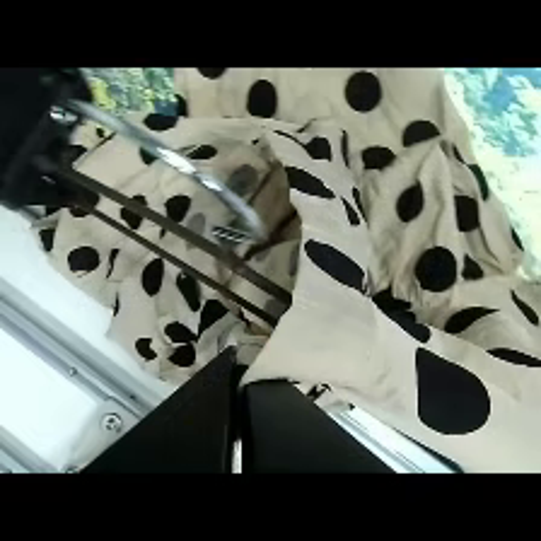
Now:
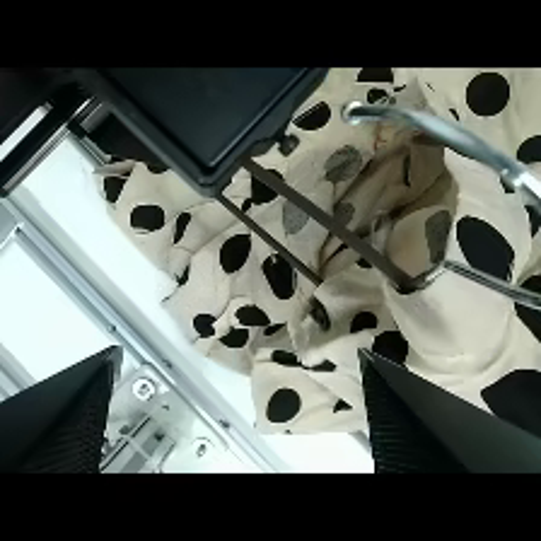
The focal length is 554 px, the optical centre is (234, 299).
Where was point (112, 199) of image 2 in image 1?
[48, 248]
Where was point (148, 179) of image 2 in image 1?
[74, 224]
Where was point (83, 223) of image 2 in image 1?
[29, 276]
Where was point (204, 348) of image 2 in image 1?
[155, 371]
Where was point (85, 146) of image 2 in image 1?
[18, 205]
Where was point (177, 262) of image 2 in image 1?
[114, 294]
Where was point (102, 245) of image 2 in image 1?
[50, 293]
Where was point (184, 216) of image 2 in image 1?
[114, 251]
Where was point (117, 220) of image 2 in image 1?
[57, 268]
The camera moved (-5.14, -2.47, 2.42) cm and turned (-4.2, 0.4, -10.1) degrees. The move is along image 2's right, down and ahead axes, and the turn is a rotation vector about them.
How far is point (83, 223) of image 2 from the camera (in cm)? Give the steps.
Match in image 1: (29, 276)
Lens distortion: small
Corrected for the turn = (29, 276) rotated by (4.2, -0.4, 10.1) degrees = (34, 199)
Shift in x = 34 - 83 = -49 px
Pixels from centre = 34 - 234 = -200 px
Depth = (focal length × move right - pixels from centre × move ahead) / shift = (554 × (-5.14) - (-200) × 2.42) / (-49) = (-2847.56 - (-484)) / (-49) = -2363.56 / (-49) = 48.2 cm
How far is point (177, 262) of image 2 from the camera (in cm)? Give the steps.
Match in image 1: (114, 294)
Lens distortion: small
Corrected for the turn = (114, 294) rotated by (4.2, -0.4, 10.1) degrees = (116, 232)
Shift in x = 116 - 177 = -61 px
Pixels from centre = 116 - 234 = -118 px
Depth = (focal length × move right - pixels from centre × move ahead) / shift = (554 × (-5.14) - (-118) × 2.42) / (-61) = (-2847.56 - (-285.56)) / (-61) = -2562 / (-61) = 42.0 cm
